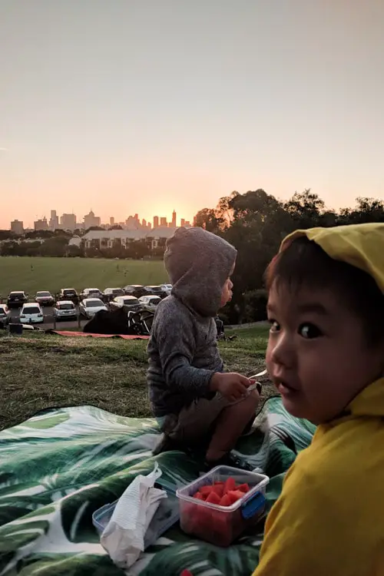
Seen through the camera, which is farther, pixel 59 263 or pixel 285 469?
pixel 59 263

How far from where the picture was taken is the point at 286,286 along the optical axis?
3.71ft

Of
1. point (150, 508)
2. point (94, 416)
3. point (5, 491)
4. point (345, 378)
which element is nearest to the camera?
point (345, 378)

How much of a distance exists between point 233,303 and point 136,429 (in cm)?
2287

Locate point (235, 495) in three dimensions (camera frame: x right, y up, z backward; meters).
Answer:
(0.18, -0.85, -2.09)

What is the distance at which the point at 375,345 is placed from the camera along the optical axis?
3.44 ft

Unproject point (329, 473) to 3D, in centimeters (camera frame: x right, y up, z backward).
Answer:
(27, -37, -101)

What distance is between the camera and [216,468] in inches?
95.0

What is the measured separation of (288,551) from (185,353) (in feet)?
5.64

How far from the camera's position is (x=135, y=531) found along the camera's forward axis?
74.6 inches

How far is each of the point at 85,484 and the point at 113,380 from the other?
2.42 m

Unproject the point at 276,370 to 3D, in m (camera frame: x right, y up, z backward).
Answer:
(0.18, -0.18, -1.11)

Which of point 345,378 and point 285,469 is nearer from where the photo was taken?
point 345,378

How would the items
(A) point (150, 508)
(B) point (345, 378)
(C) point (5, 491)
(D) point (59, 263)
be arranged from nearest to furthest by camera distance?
(B) point (345, 378) < (A) point (150, 508) < (C) point (5, 491) < (D) point (59, 263)

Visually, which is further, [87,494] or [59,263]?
[59,263]

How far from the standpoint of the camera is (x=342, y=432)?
1061 millimetres

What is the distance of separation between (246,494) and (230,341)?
297 inches

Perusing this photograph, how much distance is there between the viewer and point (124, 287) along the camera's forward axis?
3416 cm

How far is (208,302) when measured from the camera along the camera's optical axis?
2.88 metres

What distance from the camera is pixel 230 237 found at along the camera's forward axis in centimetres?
2566

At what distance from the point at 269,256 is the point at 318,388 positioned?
2394 cm

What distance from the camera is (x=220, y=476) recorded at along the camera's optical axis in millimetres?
2398

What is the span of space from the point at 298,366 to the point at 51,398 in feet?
11.8
